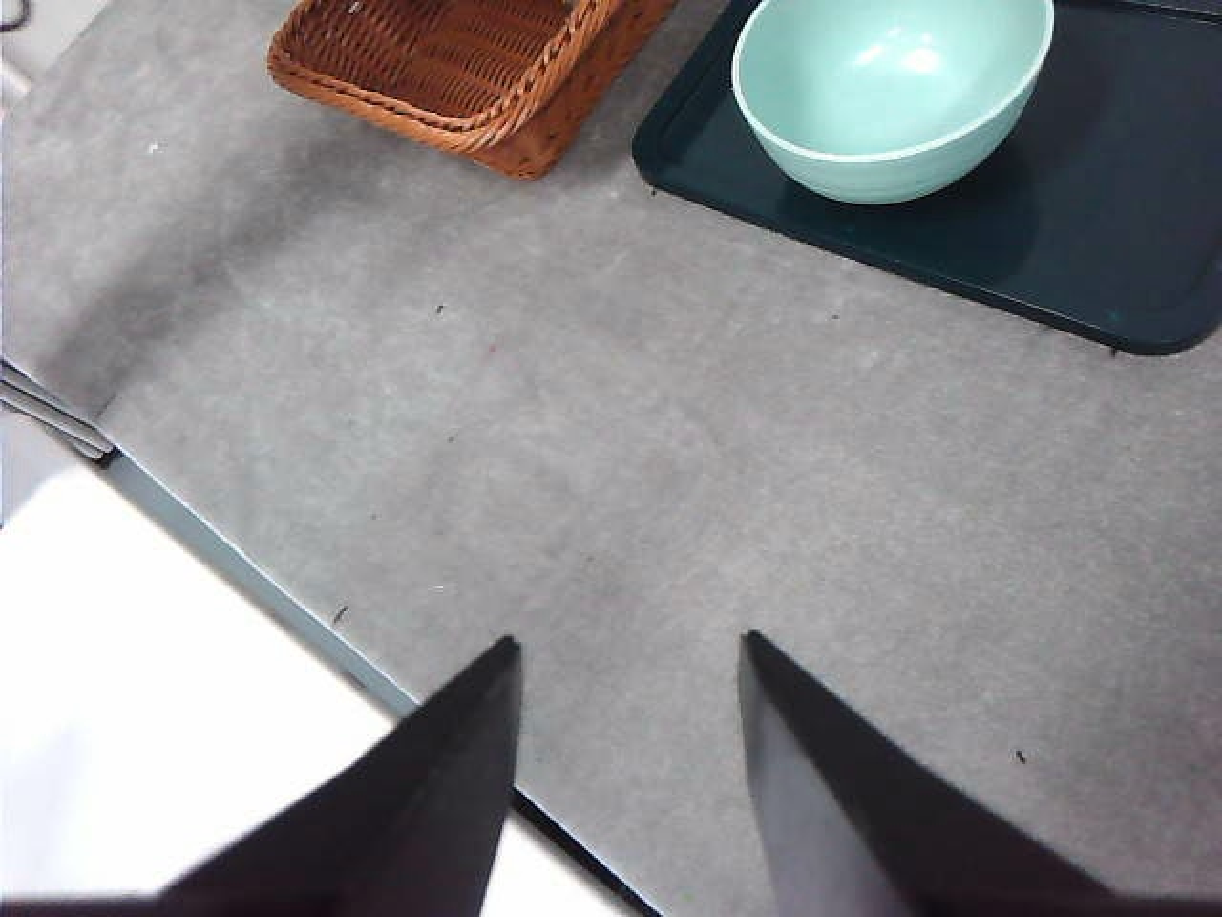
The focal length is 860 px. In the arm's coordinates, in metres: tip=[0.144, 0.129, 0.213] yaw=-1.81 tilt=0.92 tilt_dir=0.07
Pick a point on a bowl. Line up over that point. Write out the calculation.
Bowl: pixel (888, 88)
Going straight down, the gripper lands at: (841, 812)
Gap right in the image ≈ 0.056 m
Gap up in the image ≈ 0.297 m
Image right, in the arm's axes = (cos(yaw), sin(yaw)) = (cos(-1.81), sin(-1.81)) = (-0.237, -0.972)
Image up, in the arm's axes = (-sin(yaw), cos(yaw)) = (0.972, -0.237)
Move = gap right * image right + gap up * image up = 0.056 * (-0.237, -0.972) + 0.297 * (0.972, -0.237) = (0.275, -0.125) m
Goal = tip + move = (0.144, 0.129) + (0.275, -0.125) = (0.419, 0.004) m
Distance to move = sqrt(0.275^2 + (-0.125)^2) = 0.302 m
Lined up to begin with (within 0.02 m)? 0.302 >= 0.02, so no
